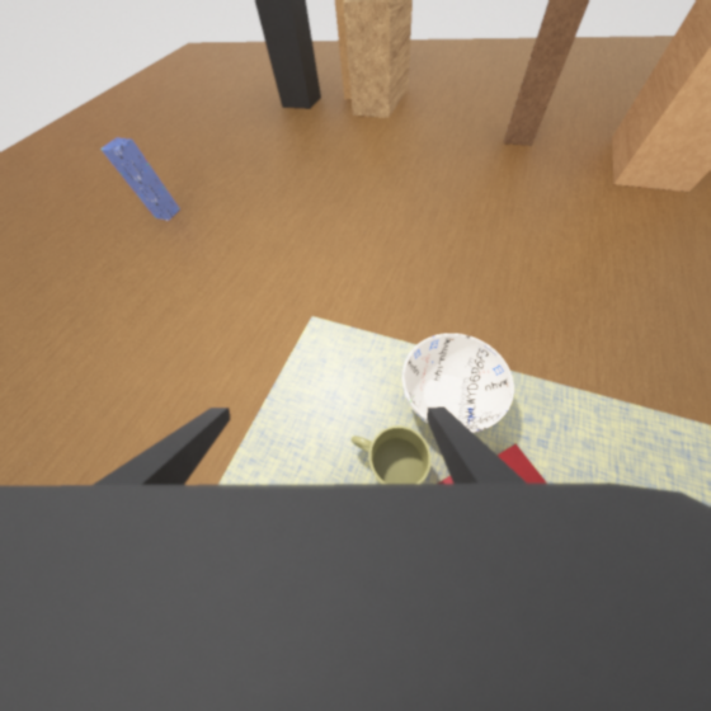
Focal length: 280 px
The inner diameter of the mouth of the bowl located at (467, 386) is 0.142 metres.
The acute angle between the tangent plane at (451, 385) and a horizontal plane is 0 deg.
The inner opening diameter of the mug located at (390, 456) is 0.071 metres.
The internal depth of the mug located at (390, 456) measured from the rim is 0.062 metres.
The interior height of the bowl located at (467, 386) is 0.066 metres.
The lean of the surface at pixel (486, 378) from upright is 34 deg.
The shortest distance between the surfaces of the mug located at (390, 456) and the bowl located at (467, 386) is 0.020 metres.
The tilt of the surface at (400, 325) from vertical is 90 deg.
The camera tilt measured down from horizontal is 61 deg.
